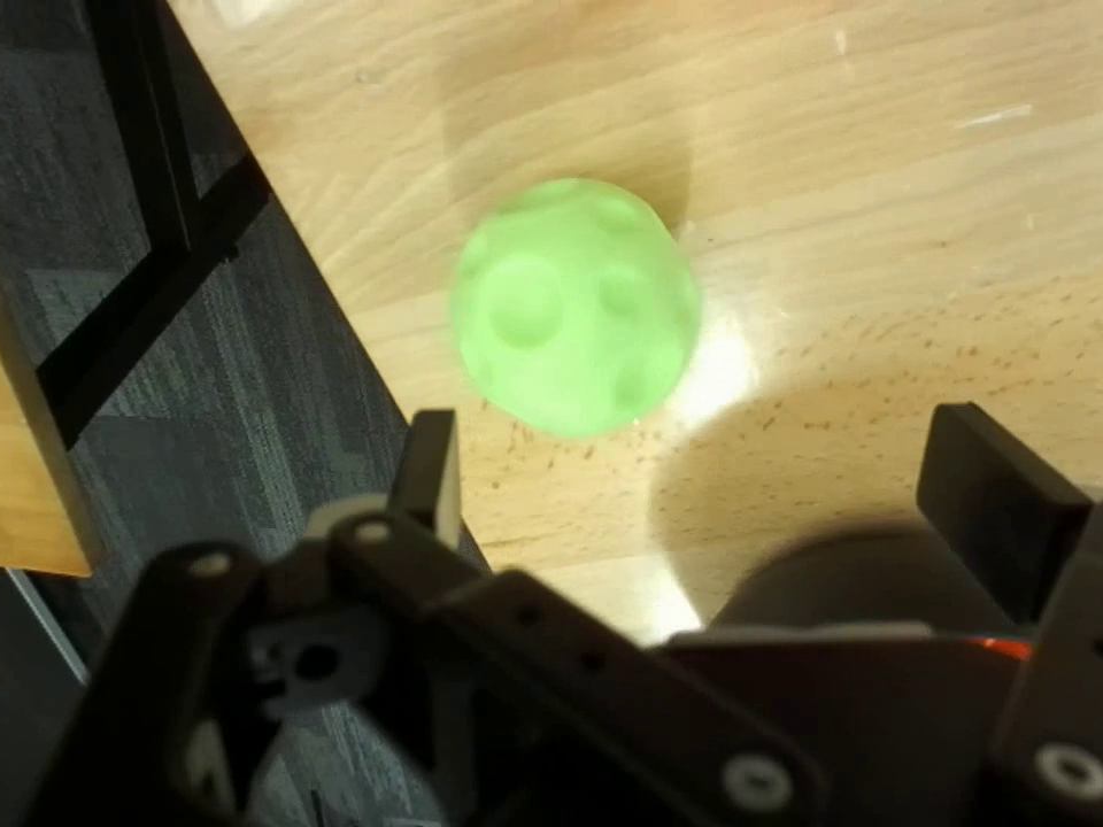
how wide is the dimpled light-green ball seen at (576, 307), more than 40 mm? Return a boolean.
True

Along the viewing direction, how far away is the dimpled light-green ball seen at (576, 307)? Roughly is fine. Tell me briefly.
About 192 mm from the camera.

